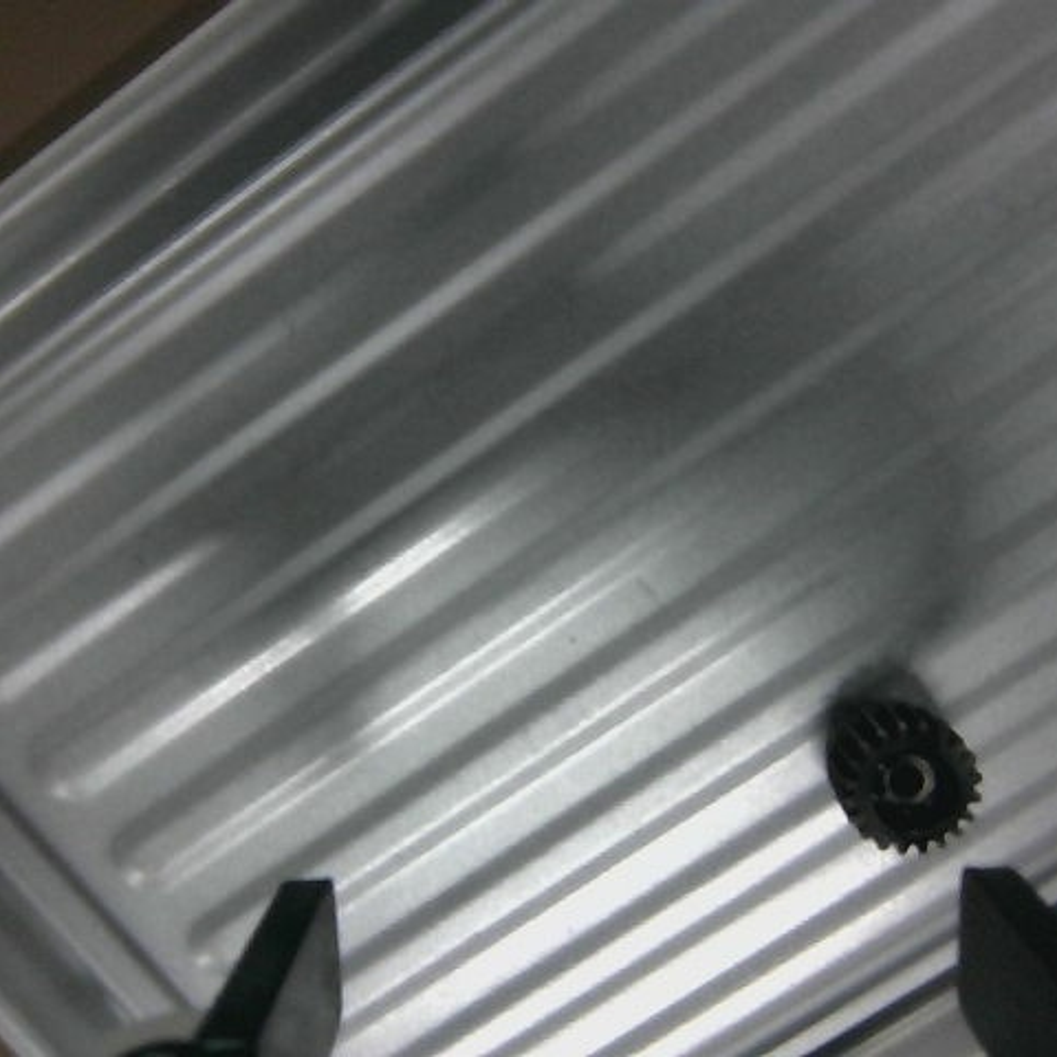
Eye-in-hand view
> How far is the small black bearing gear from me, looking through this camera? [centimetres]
The camera is 15.7 cm from the small black bearing gear.
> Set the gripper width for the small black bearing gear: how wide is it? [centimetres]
Best guess: 2.0 cm.
